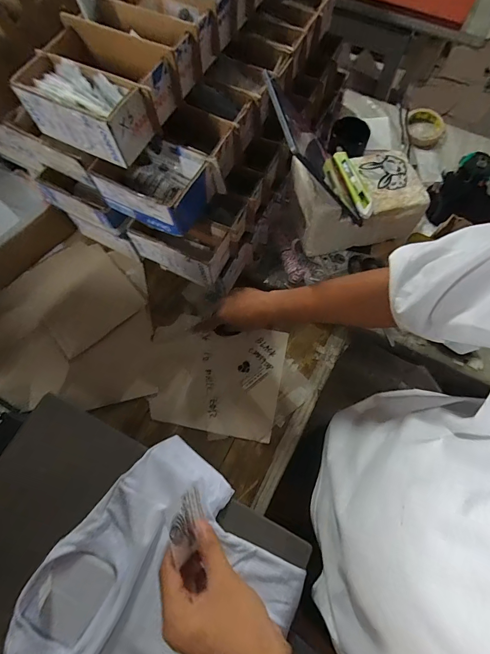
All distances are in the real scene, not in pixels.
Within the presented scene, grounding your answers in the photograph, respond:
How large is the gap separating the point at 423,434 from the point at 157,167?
0.546 metres

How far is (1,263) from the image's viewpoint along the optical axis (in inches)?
28.37

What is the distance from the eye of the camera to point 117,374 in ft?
2.218

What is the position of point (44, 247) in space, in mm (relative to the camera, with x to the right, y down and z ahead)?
(-434, -173, 761)

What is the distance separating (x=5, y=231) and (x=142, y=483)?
24.28 inches

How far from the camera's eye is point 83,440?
0.532 meters

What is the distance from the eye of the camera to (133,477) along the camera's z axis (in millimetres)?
482

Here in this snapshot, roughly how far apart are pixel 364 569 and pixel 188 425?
0.396m

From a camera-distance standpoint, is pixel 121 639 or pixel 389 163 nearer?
pixel 121 639

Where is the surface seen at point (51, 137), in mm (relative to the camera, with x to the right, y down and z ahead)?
(-292, -286, 530)

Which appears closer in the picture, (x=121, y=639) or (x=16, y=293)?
(x=121, y=639)

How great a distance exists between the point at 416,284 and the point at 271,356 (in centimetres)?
36.7

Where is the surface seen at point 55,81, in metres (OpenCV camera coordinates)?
(-0.259, -0.334, 0.478)

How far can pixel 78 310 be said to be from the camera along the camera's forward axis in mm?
730

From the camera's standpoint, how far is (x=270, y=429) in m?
0.635

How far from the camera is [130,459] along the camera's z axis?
1.679 feet

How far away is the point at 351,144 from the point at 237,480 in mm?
705

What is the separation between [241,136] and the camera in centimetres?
55.5

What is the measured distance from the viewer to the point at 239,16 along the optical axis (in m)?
0.567

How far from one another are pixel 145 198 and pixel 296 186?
289mm

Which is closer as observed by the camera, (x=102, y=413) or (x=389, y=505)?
(x=389, y=505)

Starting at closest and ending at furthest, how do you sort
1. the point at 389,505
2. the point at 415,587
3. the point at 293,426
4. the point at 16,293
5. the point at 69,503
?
1. the point at 415,587
2. the point at 389,505
3. the point at 69,503
4. the point at 293,426
5. the point at 16,293

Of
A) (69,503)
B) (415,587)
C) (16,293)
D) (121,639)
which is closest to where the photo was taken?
(415,587)
